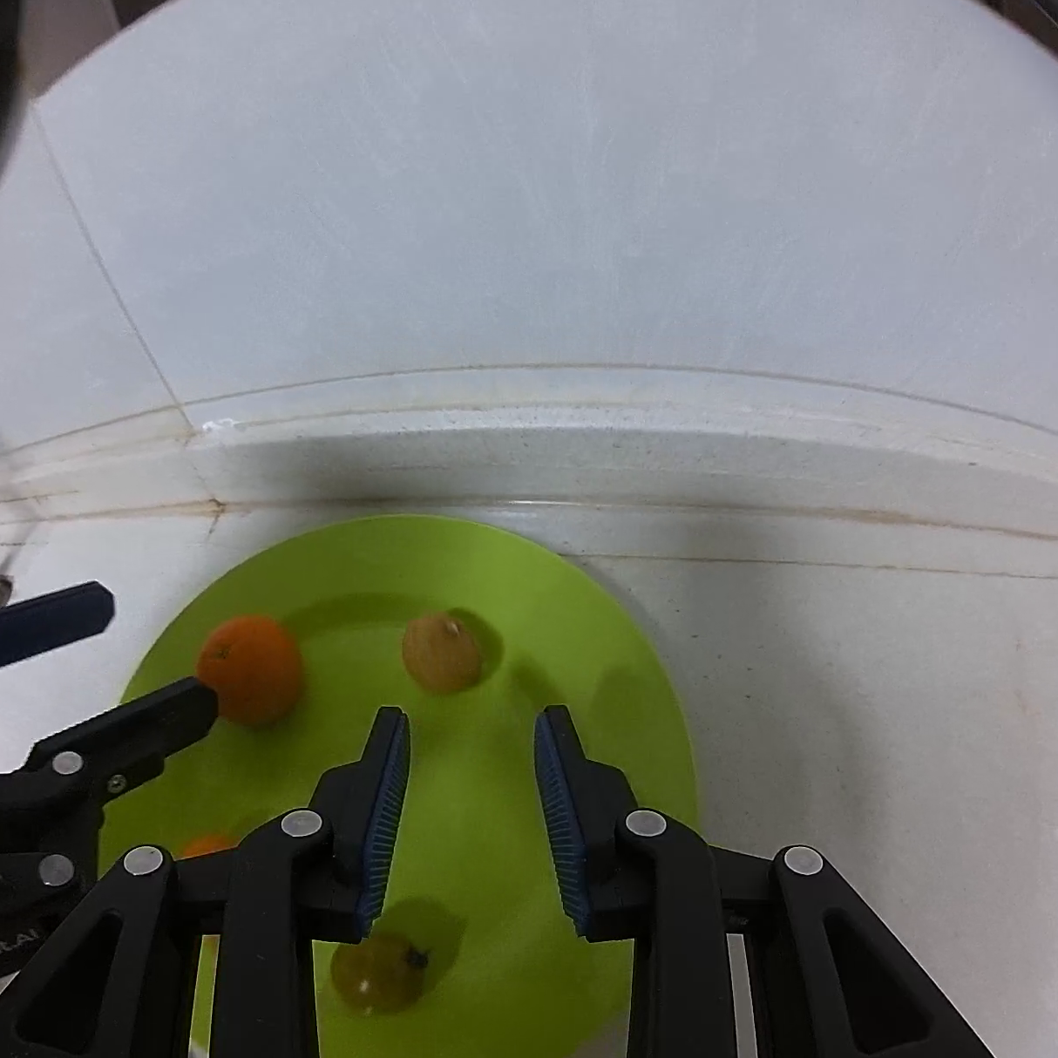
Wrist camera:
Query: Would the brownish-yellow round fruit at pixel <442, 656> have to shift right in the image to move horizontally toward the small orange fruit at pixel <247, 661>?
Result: no
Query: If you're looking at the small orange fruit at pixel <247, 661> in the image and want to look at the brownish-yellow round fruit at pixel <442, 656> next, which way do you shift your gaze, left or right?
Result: right
